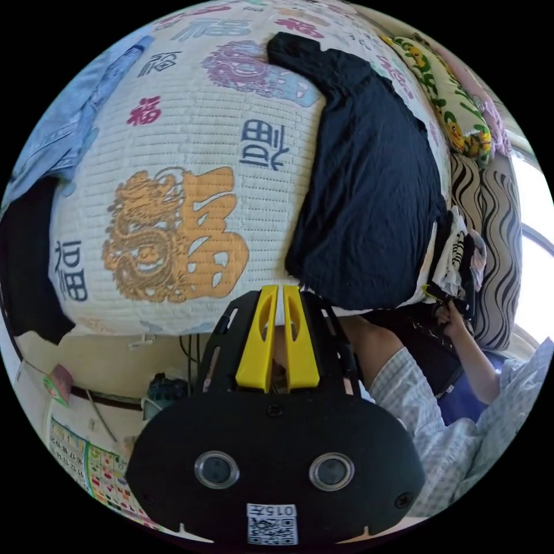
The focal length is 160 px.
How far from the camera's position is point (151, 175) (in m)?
0.117

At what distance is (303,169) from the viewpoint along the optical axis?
17.4cm

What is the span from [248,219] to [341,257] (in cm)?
15.3

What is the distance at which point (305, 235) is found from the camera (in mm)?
207

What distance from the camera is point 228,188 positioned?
15.5 cm

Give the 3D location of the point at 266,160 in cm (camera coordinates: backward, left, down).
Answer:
(-15.6, 1.4, -14.3)

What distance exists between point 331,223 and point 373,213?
10.2 cm

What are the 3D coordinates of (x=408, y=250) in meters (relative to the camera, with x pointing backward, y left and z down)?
(-0.327, -0.329, -0.083)

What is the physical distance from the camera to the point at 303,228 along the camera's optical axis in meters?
0.202

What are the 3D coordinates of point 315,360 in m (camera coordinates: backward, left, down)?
(-0.068, -0.017, 0.035)

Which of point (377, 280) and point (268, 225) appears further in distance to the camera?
point (377, 280)

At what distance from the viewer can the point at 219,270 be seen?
182 millimetres

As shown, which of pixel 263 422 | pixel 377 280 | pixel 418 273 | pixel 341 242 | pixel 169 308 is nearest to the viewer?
pixel 263 422

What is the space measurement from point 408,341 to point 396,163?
628 millimetres

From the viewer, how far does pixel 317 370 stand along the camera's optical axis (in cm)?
6.4

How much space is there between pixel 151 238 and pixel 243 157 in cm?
13.5

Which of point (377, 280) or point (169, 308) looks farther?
point (377, 280)

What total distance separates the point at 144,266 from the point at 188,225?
0.225 ft

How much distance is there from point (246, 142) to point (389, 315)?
0.793 metres

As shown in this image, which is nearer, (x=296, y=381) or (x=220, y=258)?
(x=296, y=381)

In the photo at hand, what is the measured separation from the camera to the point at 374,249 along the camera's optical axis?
270 millimetres

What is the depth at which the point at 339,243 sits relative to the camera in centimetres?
23.3

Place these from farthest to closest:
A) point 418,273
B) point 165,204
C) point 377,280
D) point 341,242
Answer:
1. point 418,273
2. point 377,280
3. point 341,242
4. point 165,204
